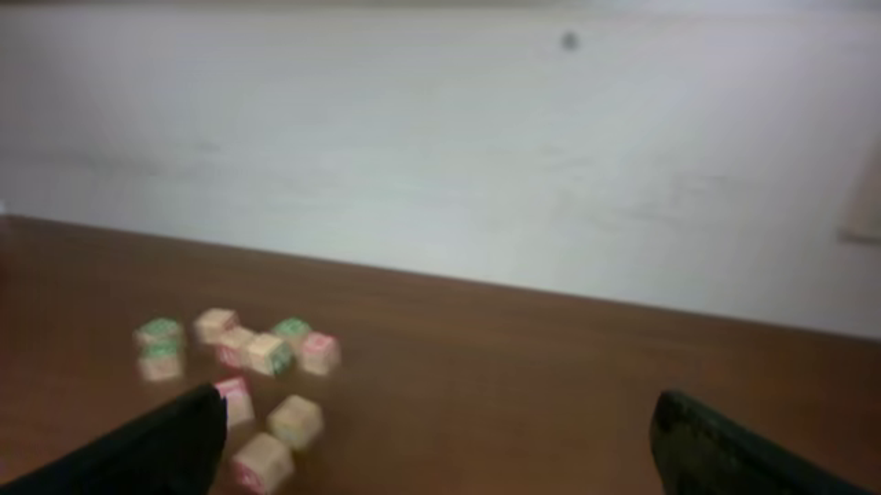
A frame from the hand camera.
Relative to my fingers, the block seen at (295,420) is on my left.
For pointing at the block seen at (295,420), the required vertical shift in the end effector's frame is down.
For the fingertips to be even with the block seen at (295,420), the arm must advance 8.7 inches.
